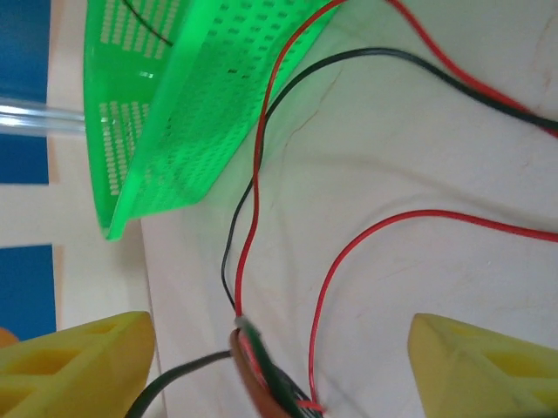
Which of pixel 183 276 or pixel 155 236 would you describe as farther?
pixel 155 236

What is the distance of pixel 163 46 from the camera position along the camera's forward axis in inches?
16.10

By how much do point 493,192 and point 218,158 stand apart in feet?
0.683

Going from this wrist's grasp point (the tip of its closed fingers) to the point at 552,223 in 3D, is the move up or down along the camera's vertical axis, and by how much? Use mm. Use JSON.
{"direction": "up", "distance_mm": 28}

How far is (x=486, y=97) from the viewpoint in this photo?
0.141 meters

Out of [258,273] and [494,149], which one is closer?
[494,149]

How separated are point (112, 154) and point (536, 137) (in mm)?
385

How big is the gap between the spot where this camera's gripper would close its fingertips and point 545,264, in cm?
10.5

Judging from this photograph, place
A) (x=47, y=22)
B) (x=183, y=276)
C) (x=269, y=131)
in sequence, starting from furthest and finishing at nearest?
(x=47, y=22) → (x=183, y=276) → (x=269, y=131)

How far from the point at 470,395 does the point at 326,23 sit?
0.672ft

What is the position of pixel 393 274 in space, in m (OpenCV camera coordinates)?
(0.061, 0.035, 0.181)

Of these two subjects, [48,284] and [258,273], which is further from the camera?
[48,284]

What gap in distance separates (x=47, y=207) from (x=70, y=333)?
60.8cm

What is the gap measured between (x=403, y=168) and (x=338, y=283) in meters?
0.082

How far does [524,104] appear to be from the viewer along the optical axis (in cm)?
13.1

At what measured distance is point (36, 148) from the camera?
60.5cm

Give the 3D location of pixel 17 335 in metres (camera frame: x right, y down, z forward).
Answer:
(-0.378, 0.184, 0.493)

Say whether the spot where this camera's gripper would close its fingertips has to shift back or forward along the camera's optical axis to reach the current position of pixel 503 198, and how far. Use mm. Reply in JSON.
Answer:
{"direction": "forward", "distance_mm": 44}

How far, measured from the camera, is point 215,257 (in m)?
0.351

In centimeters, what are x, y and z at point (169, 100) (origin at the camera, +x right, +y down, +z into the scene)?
(-5.7, -5.7, 18.0)

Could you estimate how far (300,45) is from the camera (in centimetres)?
21.2

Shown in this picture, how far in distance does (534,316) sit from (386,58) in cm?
13.8

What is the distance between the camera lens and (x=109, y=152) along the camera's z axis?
386 mm

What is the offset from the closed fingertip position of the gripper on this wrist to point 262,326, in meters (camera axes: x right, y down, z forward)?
(-0.013, 0.064, 0.190)

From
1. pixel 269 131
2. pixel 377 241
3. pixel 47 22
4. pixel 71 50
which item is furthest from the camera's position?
pixel 71 50

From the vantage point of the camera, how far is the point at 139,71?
428 mm

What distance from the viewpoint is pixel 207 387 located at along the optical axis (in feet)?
1.236
